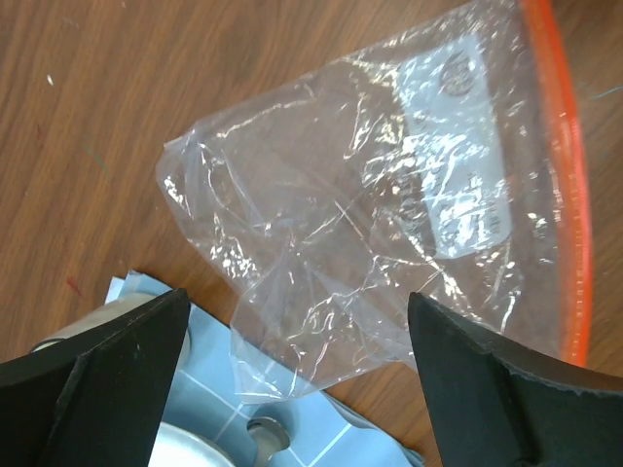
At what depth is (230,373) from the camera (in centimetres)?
33.6

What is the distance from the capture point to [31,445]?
6.6cm

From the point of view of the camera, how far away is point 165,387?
0.128 meters

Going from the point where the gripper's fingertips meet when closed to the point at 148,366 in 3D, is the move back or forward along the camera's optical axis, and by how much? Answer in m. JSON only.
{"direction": "back", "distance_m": 0.036}

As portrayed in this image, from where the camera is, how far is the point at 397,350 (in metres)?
0.299

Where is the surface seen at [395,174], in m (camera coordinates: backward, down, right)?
(-0.262, -0.043, 0.054)

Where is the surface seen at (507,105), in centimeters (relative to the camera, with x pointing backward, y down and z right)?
(-23.6, -8.2, 11.9)

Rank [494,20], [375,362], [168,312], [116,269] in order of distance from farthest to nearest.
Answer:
[116,269], [375,362], [494,20], [168,312]

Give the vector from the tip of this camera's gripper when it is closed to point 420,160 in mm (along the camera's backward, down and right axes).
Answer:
(-108, -76, 77)

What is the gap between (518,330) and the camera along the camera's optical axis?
27.4 cm

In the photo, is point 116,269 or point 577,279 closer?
point 577,279

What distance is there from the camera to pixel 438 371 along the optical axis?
0.110 metres

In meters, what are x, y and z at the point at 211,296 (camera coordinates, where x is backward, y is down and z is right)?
(-0.320, 0.050, -0.090)

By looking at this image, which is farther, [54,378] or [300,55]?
[300,55]

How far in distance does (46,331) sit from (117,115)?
0.234 meters

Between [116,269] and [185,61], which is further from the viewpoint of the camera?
[116,269]

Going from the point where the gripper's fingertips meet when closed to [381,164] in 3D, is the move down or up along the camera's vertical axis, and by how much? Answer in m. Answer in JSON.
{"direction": "up", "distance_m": 0.074}

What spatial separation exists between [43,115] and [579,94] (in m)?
0.390

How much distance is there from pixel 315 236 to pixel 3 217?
292 millimetres

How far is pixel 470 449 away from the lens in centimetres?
8.6

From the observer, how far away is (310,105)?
10.25 inches

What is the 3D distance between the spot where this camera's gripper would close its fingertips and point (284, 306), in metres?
0.165

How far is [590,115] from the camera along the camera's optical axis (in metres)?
0.229

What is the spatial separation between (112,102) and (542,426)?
32.9 cm

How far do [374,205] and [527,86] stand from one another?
12.0 cm

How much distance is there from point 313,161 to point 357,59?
0.237 ft

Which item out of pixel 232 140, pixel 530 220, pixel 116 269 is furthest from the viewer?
pixel 116 269
